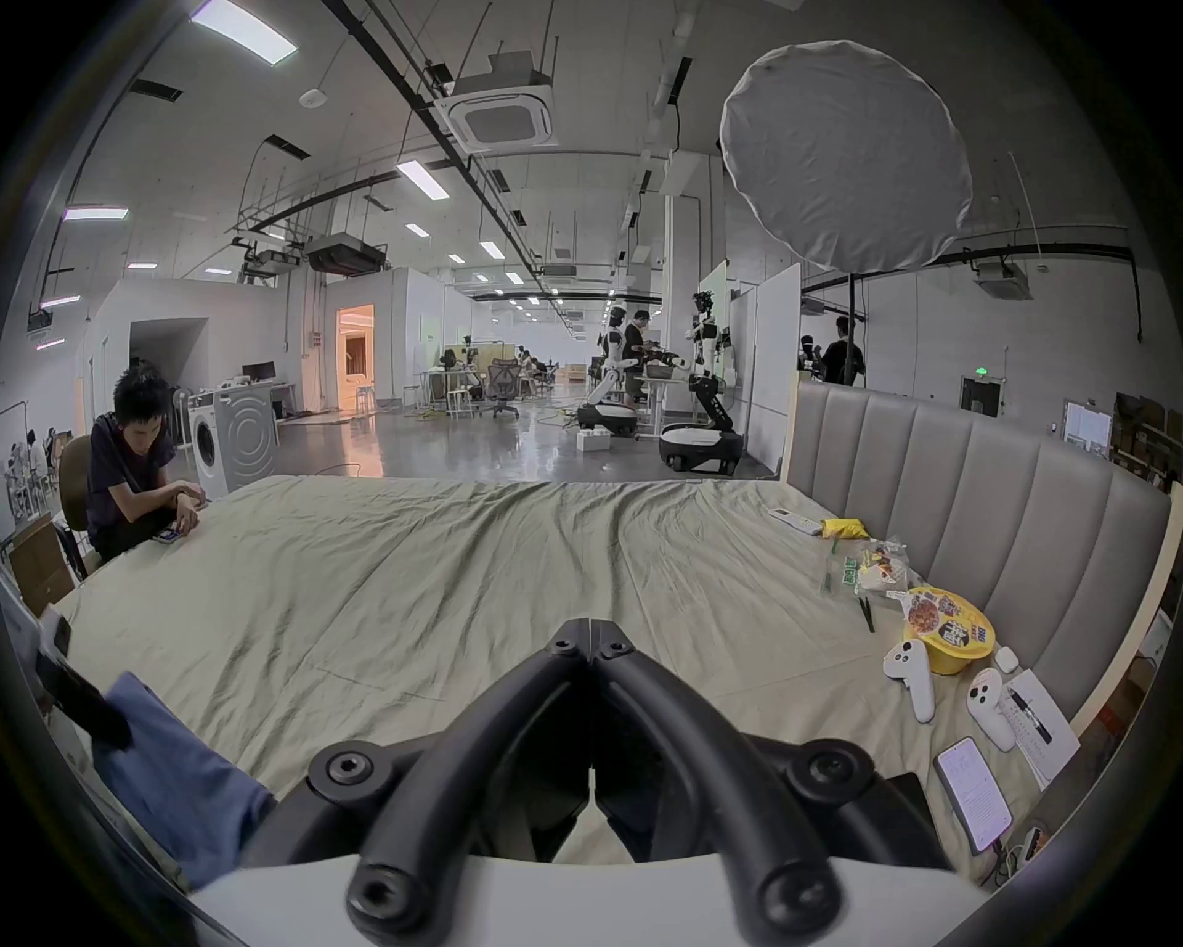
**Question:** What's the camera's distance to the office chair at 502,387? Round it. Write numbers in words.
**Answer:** Five hundred seven centimetres.

